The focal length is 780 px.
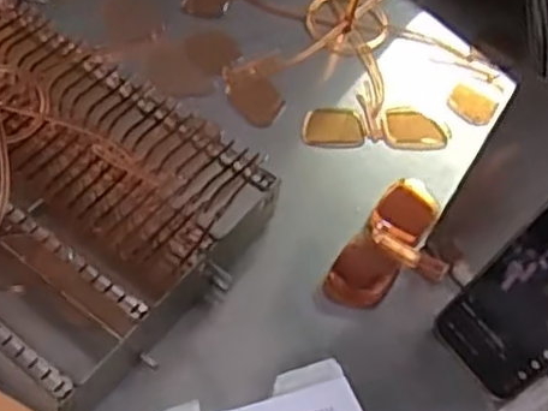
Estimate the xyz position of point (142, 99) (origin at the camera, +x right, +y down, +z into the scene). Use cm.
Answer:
(-10.3, -8.2, 59.4)

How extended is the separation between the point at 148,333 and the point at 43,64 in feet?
0.735

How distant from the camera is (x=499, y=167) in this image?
643 millimetres

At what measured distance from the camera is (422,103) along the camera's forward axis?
786 mm

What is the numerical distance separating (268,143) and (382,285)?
16.2 centimetres

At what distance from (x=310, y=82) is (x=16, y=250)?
0.418 meters

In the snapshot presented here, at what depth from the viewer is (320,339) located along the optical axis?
2.234ft

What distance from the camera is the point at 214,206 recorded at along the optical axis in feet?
1.833

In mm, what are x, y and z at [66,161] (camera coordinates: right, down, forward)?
(-150, -32, 543)

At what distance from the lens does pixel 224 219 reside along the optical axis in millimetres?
577

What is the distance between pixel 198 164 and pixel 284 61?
0.805ft

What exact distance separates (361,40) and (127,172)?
367 millimetres

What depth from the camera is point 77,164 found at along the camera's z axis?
1.772 feet

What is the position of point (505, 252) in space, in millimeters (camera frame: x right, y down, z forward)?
(151, 33, 570)

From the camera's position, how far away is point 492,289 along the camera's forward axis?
1.920 ft

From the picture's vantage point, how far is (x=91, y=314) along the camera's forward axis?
56.5cm

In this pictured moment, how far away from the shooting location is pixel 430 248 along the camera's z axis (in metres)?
0.671
